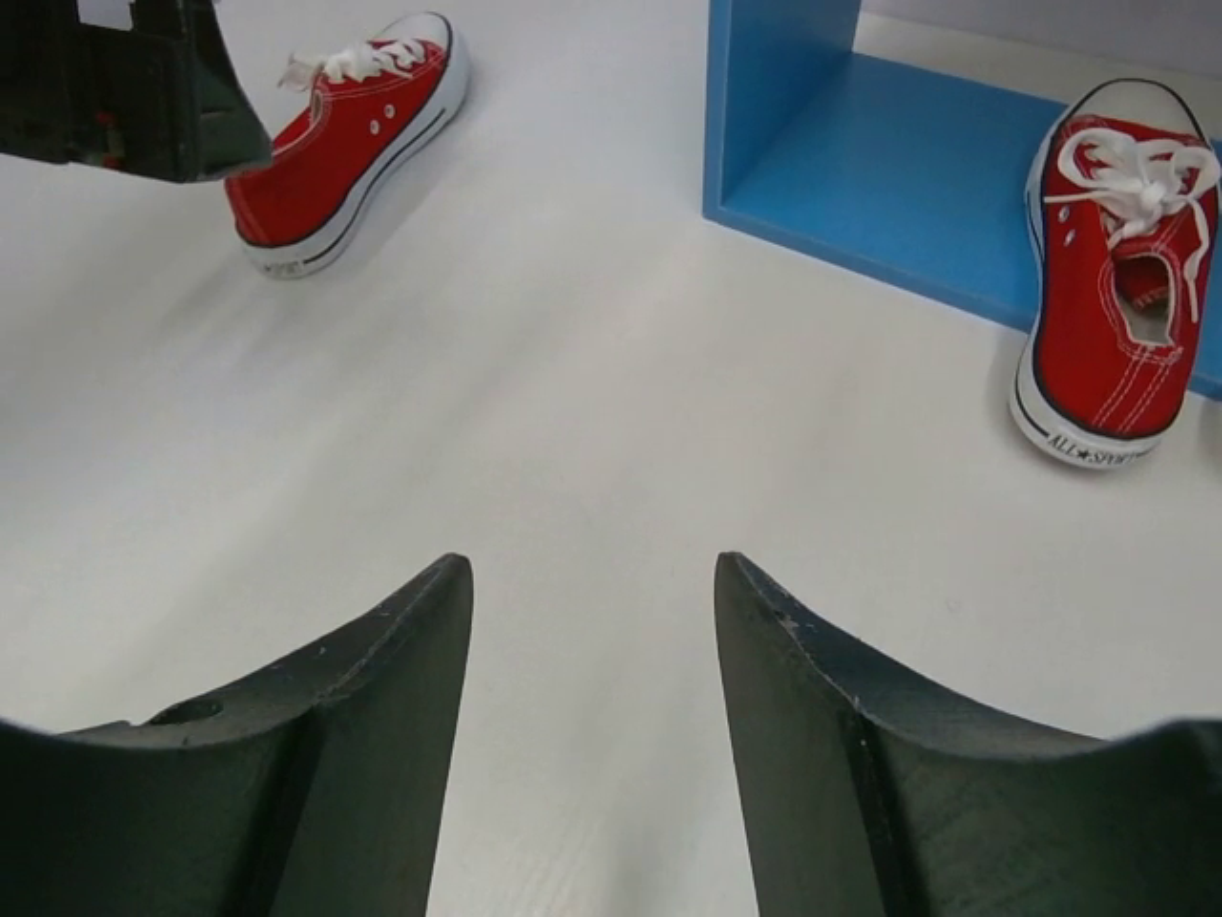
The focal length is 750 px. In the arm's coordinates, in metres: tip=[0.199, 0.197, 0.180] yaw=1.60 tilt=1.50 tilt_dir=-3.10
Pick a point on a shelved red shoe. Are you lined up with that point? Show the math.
Shelved red shoe: at (1117, 266)
Where the gripper would land if lowered vertically: (629, 776)
Offset right in the picture: about 0.231 m
Offset up in the picture: about 0.204 m
Picture right, in the arm's axes = (cos(yaw), sin(yaw)) = (cos(1.60), sin(1.60)) = (-0.029, 1.000)
Picture up, in the arm's axes = (-sin(yaw), cos(yaw)) = (-1.000, -0.029)
Move = offset right * picture right + offset up * picture up = 0.231 * (-0.029, 1.000) + 0.204 * (-1.000, -0.029) = (-0.211, 0.225) m
New position = tip + move = (0.199, 0.197) + (-0.211, 0.225) = (-0.012, 0.422) m
Length of the move = sqrt((-0.211)^2 + 0.225^2) = 0.308 m
Lined up (within 0.02 m)? 0.308 >= 0.02, so no
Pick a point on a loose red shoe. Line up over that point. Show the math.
Loose red shoe: at (356, 136)
Where the gripper would land if lowered vertically: (629, 776)
Offset right in the picture: about -0.162 m
Offset up in the picture: about 0.360 m
Picture right, in the arm's axes = (cos(yaw), sin(yaw)) = (cos(1.60), sin(1.60)) = (-0.029, 1.000)
Picture up, in the arm's axes = (-sin(yaw), cos(yaw)) = (-1.000, -0.029)
Move = offset right * picture right + offset up * picture up = -0.162 * (-0.029, 1.000) + 0.360 * (-1.000, -0.029) = (-0.355, -0.172) m
New position = tip + move = (0.199, 0.197) + (-0.355, -0.172) = (-0.156, 0.025) m
Length of the move = sqrt((-0.355)^2 + (-0.172)^2) = 0.394 m
Lined up before moving (within 0.02 m)? 0.394 >= 0.02, so no
